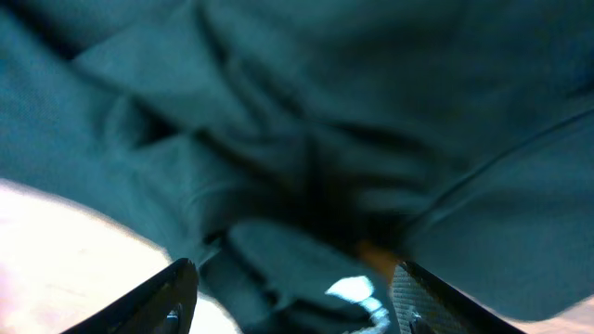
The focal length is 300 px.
the black garment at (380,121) side-to-side offset from the jaws: 38mm right
